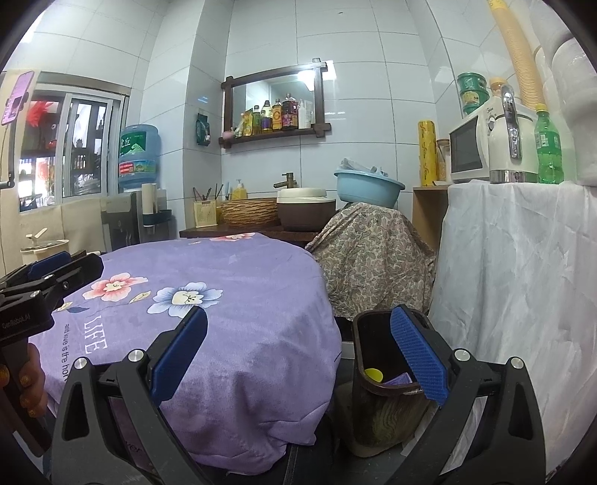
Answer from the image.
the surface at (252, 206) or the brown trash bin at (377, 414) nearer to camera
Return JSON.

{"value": "brown trash bin at (377, 414)"}

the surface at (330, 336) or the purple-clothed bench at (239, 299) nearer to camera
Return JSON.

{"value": "surface at (330, 336)"}

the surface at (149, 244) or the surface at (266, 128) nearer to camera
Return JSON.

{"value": "surface at (149, 244)"}

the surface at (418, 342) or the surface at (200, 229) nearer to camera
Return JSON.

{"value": "surface at (418, 342)"}

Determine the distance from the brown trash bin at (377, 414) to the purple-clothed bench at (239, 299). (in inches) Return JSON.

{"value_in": 15.4}

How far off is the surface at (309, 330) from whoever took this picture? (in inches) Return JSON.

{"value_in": 12.0}

